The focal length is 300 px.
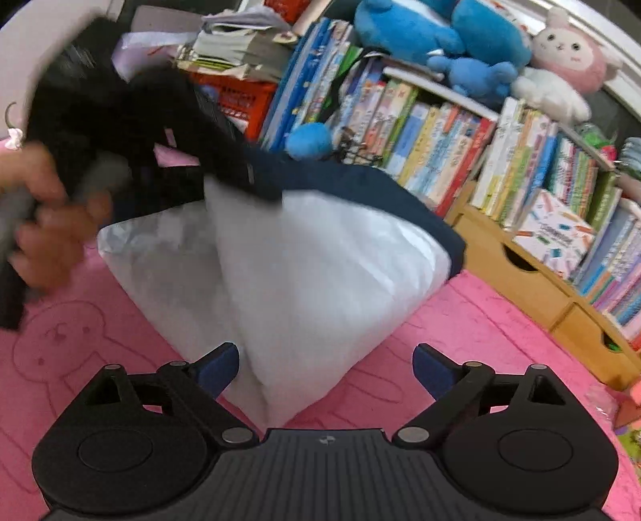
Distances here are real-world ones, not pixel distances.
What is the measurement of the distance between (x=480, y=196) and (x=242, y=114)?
1.482 feet

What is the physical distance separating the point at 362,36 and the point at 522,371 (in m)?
0.550

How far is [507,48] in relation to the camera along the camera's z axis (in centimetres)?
29.2

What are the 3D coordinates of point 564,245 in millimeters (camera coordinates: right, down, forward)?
(349, -45, 338)

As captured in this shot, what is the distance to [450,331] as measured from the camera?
0.965 feet

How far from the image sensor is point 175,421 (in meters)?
0.056

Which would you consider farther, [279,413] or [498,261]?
[498,261]

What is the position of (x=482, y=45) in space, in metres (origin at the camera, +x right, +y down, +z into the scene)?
(0.241, -0.356, 0.313)

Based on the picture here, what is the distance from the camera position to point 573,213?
12.52 inches

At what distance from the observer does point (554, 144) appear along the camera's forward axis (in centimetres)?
34.5

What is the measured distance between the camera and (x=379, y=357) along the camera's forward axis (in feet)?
0.755

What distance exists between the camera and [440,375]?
0.103 meters

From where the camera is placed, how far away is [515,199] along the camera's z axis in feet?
1.347

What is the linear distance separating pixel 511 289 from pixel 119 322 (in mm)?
474

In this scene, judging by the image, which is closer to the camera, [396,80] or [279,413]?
[279,413]

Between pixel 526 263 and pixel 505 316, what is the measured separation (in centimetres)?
9.3

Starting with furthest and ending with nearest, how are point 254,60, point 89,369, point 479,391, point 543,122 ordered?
point 254,60 → point 543,122 → point 89,369 → point 479,391
